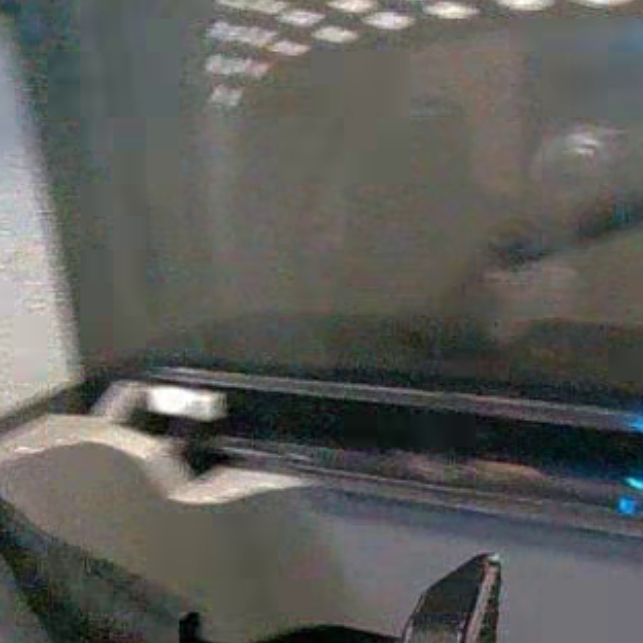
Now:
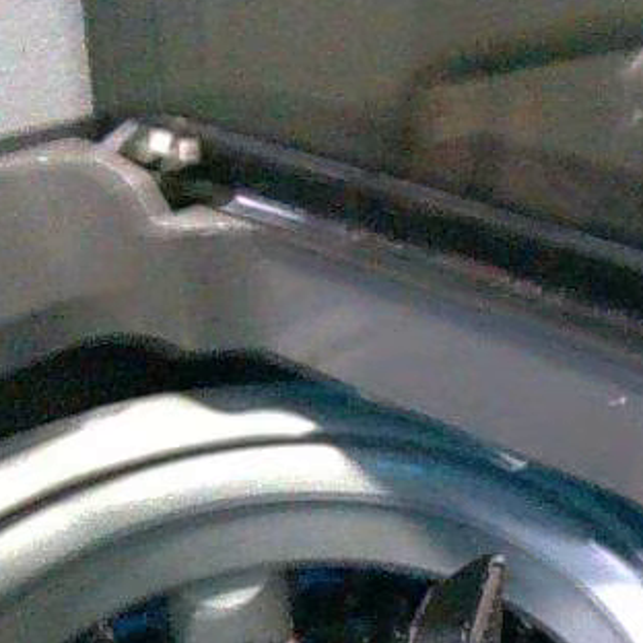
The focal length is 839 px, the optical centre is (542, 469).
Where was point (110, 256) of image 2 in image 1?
[120, 544]
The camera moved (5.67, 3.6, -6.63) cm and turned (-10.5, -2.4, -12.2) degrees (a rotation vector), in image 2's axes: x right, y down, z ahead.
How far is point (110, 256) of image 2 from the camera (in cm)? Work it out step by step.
Match in image 1: (120, 544)
Lens distortion: small
With the camera's turn undone = (120, 544) rotated by (10.5, 2.4, 12.2) degrees = (169, 304)
Shift in x = 169 - 110 = 59 px
Pixels from centre = 169 - 542 = -373 px
Depth = (focal length * move right - pixels from centre * move ahead) / shift = (839 * 5.67 - (-373) * (-6.63)) / 59 = (4757.13 - 2472.99) / 59 = 2284.14 / 59 = 38.7 cm
